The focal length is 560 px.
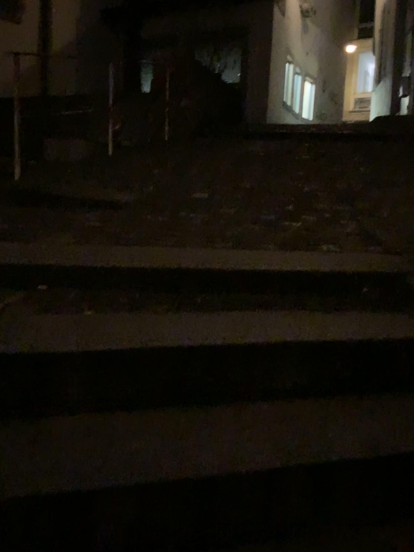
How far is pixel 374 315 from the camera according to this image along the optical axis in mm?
1831

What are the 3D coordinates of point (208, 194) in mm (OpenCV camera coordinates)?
(6, -499, 3392)

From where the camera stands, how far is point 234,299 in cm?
186

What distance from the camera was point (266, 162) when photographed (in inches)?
177

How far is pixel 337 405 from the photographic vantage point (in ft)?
4.97

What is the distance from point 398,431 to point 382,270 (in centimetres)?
90

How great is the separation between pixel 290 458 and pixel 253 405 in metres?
0.22

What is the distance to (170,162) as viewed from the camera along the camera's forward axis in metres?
4.40

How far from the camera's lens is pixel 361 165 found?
4.38 metres

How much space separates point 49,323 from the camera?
5.13ft

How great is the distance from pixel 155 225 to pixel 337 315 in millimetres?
1136

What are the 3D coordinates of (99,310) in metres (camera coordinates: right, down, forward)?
(-0.32, 0.10, 1.69)

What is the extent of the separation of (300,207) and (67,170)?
5.97 feet

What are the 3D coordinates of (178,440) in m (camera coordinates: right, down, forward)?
(-0.07, 0.39, 1.33)

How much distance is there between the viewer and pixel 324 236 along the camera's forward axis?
2.61 m

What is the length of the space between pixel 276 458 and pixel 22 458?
0.56 m

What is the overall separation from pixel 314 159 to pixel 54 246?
2967mm

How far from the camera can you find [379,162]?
14.6 ft
